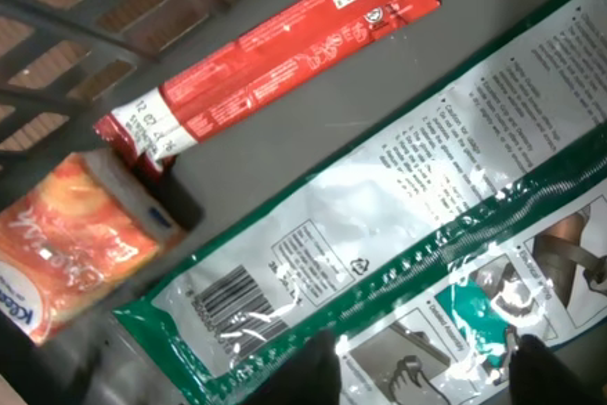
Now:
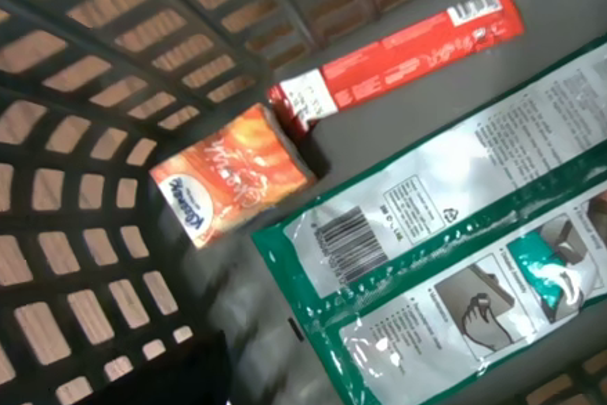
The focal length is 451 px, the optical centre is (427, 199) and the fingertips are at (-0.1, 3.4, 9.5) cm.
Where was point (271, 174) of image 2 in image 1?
[109, 247]
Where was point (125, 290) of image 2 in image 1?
out of view
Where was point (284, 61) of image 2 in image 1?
[104, 85]
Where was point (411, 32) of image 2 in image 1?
[278, 24]
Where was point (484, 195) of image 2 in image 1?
[400, 237]
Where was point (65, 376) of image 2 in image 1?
out of view
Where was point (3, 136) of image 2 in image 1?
out of view
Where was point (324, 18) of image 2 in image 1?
[136, 24]
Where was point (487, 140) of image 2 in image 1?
[397, 167]
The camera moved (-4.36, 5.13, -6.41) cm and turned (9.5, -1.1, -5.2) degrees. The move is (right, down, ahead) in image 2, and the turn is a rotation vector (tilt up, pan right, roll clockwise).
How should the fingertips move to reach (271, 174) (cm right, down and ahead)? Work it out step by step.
Match in image 1: (109, 247)
Lens distortion: small
Without the rotation = (109, 247) rotated by (-9.5, 1.1, 5.2) degrees = (107, 294)
Shift in x = 107 − 271 = -164 px
Pixels from centre = 107 − 427 = -320 px
Depth = (focal length × move right − pixels from centre × move ahead) / shift = (451 × (-4.36) − (-320) × (-6.41)) / (-164) = (-1966.36 − 2051.2) / (-164) = -4017.56 / (-164) = 24.5 cm
Right of the camera = (x − centre x) × depth / focal length = (271 − 427) × 24.5 / 451 = -8.5 cm
Down from the camera = (y − centre y) × depth / focal length = (174 − 199) × 24.5 / 451 = -1.4 cm
Offset = (right, down, depth) − fingertips = (-8.5, -1.4, 24.5) − (-0.1, 3.4, 9.5) = (-8.4, -4.8, 15.0) cm
If I closed now, would that point be between the fingertips? no
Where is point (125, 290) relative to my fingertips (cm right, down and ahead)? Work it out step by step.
Match in image 1: out of view, so can't triangulate
Estimated depth ≈ 22.5 cm
Right of the camera ≈ -15.3 cm
Down from the camera ≈ 4.6 cm
Offset = (right, down, depth) − fingertips = (-15.3, 4.6, 22.5) − (-0.1, 3.4, 9.5) = (-15.2, 1.2, 13.0) cm
If I closed now, would that point be between the fingertips? no
